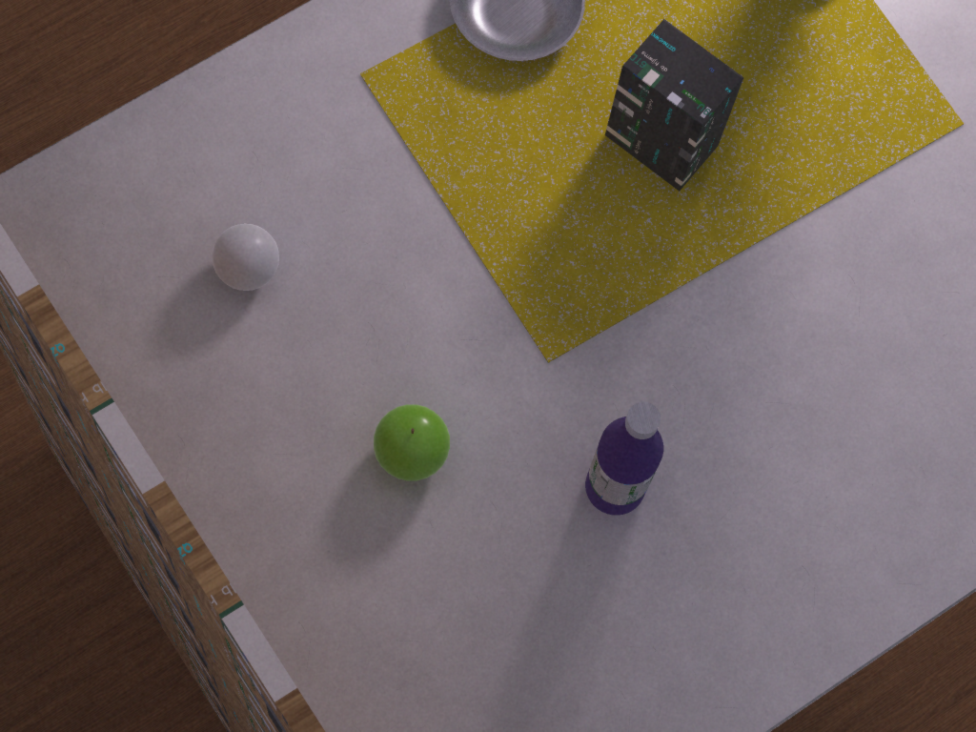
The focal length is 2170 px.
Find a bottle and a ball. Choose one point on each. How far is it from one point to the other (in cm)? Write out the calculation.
Bottle: at (625, 460), depth ≈ 199.2 cm
Ball: at (245, 256), depth ≈ 213.7 cm
Offset across the image ≈ 41.3 cm
Depth offset = 213.7 - 199.2 = 14.5 cm
Straight-line distance = sqrt(offset across the image^2 + depth offset^2) = sqrt(41.3^2 + 14.5^2) = 43.8 cm
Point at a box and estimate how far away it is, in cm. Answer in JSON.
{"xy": [672, 104], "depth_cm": 210.6}
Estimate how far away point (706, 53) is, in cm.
212.2
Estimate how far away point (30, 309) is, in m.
1.731
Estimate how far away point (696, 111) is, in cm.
210.1
